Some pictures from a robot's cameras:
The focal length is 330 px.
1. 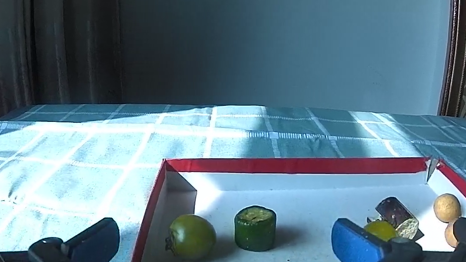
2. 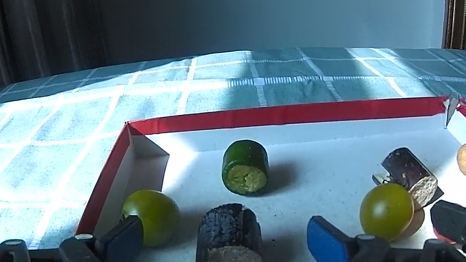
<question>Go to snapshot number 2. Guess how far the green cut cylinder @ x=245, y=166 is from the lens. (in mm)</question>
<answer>Approx. 213 mm</answer>
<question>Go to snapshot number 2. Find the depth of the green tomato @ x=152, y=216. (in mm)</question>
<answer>Approx. 178 mm</answer>
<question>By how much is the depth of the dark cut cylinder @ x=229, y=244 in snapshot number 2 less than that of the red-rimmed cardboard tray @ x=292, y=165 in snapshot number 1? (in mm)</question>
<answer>184 mm</answer>
